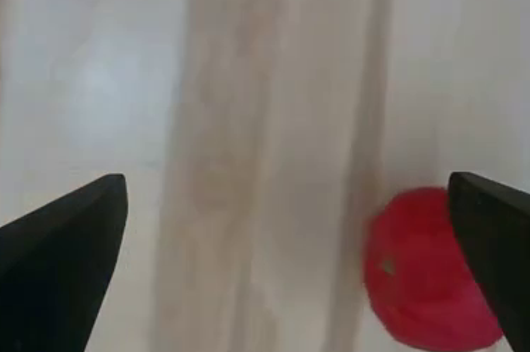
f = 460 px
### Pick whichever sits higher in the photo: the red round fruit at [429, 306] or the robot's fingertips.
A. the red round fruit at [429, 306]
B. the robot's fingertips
B

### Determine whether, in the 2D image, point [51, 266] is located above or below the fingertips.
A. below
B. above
A

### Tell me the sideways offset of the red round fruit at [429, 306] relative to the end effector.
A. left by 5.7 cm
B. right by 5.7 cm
B

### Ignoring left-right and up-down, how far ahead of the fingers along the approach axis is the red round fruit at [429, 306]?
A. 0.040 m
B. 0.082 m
A

